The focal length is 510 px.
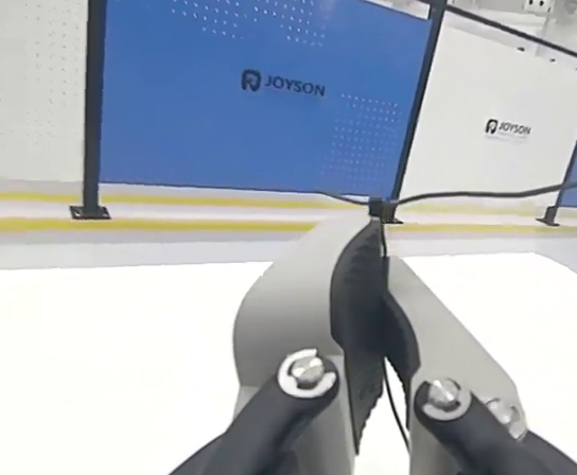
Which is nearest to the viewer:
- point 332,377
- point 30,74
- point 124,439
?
point 332,377

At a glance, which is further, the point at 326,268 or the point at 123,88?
the point at 123,88

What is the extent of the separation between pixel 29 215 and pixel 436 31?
1953mm

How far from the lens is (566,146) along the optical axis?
3.139 meters

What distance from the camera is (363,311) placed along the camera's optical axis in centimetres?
10.9

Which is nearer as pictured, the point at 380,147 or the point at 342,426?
the point at 342,426

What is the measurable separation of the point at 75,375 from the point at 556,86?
3260 millimetres

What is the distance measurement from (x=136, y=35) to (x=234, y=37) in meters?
0.369

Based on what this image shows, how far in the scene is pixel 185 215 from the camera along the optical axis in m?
2.308

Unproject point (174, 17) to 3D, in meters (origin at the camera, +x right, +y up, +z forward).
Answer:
(-0.412, 0.806, 1.963)

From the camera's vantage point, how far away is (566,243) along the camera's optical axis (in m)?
3.122

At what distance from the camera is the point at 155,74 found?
2.023 metres

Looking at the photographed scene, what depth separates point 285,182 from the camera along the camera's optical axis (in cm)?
245.2

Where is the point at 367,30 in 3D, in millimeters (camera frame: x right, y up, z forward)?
(357, 938, 2291)

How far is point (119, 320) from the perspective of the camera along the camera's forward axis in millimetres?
435

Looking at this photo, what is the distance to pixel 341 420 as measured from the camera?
88 mm

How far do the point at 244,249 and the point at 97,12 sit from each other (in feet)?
3.292

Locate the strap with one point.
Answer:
(534, 191)
